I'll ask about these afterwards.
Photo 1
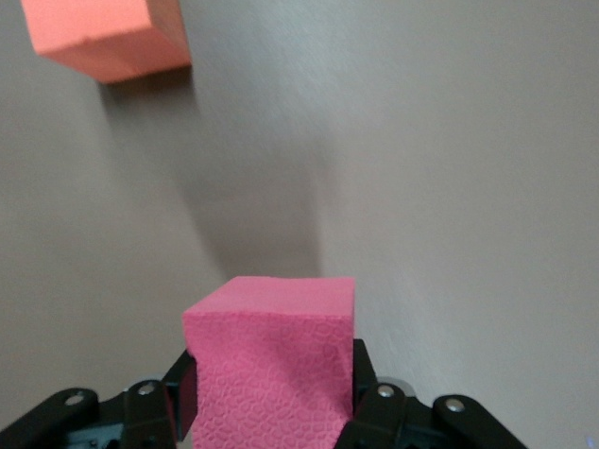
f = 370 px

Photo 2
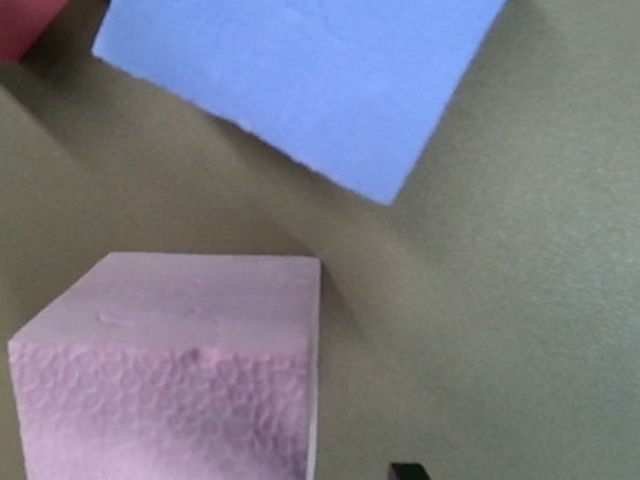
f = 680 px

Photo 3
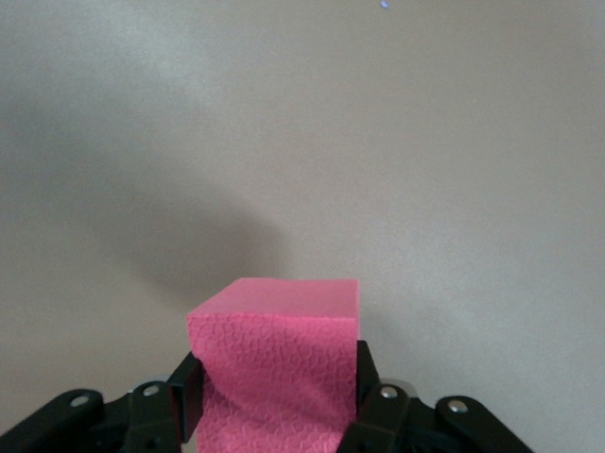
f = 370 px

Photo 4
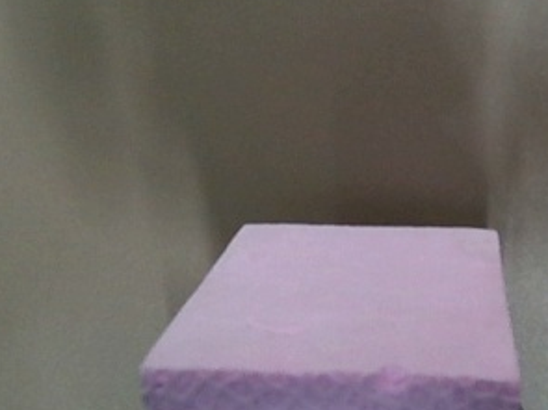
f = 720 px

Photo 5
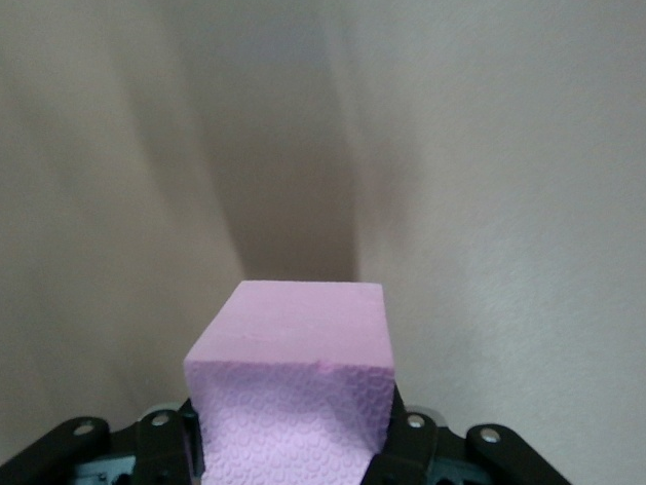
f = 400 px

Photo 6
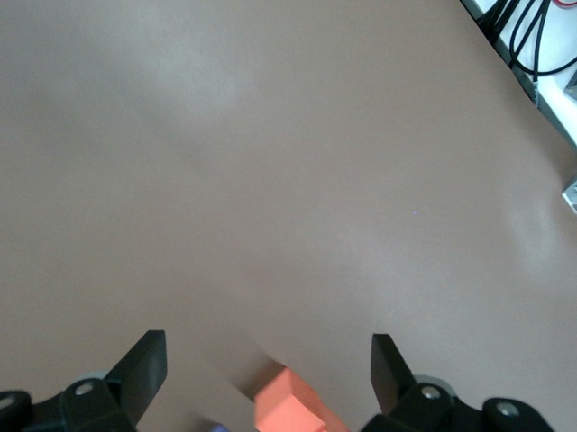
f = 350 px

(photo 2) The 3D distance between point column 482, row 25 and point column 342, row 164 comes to 3.2 cm.
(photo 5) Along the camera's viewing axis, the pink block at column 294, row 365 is 11.0 cm out.
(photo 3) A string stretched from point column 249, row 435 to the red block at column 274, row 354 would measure 3.2 cm.
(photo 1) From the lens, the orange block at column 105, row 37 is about 17.4 cm away.
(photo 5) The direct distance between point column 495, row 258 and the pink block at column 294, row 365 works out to 13.6 cm.
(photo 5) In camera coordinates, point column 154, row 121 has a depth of 21.8 cm.
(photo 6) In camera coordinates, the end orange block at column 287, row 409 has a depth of 41.7 cm.
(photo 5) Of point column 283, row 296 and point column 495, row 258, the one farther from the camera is point column 495, row 258.
